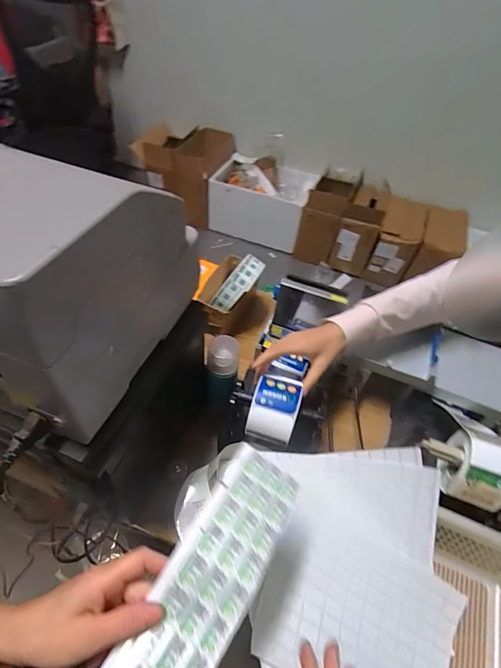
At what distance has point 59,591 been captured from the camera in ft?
0.83

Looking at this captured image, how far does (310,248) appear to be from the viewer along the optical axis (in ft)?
7.20

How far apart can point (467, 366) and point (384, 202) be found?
1.56 m

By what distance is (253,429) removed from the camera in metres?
0.50

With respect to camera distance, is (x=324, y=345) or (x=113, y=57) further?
(x=113, y=57)

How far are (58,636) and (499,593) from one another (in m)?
0.58

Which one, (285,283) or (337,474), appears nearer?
(337,474)

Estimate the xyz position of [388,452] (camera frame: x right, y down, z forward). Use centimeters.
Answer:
(19.5, 17.3, 50.5)

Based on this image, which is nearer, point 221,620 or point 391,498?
point 221,620

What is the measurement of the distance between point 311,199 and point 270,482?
187.5cm

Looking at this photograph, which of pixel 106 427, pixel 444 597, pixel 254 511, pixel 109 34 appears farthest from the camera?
pixel 109 34

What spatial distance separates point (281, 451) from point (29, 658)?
1.123 feet

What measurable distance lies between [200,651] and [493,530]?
442 millimetres

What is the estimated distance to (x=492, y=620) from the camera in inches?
18.91

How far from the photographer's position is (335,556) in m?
0.45

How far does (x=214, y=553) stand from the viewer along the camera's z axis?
11.19 inches

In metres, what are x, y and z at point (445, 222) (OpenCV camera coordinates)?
(1.028, -0.566, 2.041)

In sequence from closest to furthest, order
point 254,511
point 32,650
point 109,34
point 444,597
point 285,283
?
point 32,650, point 254,511, point 444,597, point 285,283, point 109,34

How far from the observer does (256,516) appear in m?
0.32

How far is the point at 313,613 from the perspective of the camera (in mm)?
402

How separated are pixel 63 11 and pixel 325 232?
67.59 inches

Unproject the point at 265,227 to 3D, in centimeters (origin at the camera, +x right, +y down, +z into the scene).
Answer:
(8.3, -61.2, 225.6)

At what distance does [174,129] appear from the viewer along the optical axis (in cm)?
227.4
